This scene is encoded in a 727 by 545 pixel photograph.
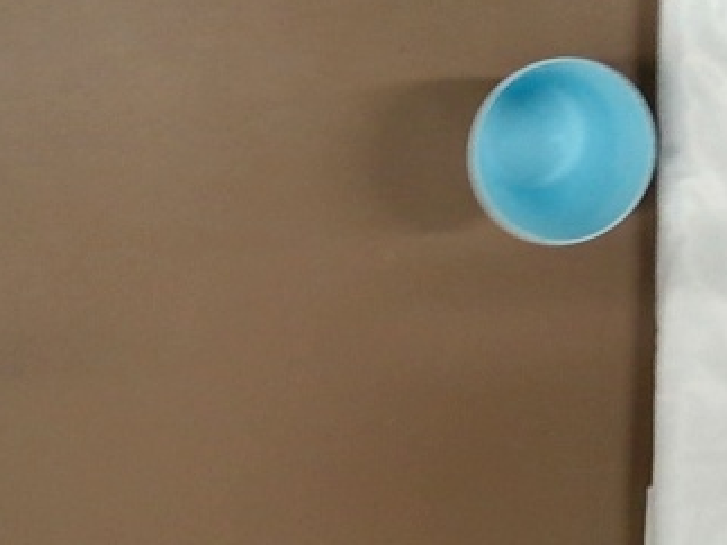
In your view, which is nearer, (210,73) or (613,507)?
(210,73)

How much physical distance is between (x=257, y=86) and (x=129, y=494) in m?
0.236

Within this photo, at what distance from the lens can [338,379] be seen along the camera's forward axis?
1.548ft

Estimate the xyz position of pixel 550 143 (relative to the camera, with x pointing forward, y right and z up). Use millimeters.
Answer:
(433, 94, 64)

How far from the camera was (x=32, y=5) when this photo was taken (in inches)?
17.03

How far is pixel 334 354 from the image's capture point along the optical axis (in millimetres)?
468

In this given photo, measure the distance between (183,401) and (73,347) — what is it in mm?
64

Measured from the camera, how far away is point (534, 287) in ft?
1.497

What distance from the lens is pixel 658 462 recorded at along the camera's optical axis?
46.8 centimetres

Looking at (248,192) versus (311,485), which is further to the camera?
(311,485)

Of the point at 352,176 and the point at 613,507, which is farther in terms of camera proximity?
the point at 613,507

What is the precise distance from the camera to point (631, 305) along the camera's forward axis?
0.457 metres

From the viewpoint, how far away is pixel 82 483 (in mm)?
491

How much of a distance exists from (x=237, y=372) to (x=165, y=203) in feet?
0.317

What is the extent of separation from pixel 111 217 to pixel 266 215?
0.079m

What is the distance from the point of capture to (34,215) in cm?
45.7

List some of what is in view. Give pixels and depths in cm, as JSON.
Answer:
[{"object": "cup", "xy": [561, 152], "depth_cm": 43.4}]

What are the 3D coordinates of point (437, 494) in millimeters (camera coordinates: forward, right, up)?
(486, 42, -125)
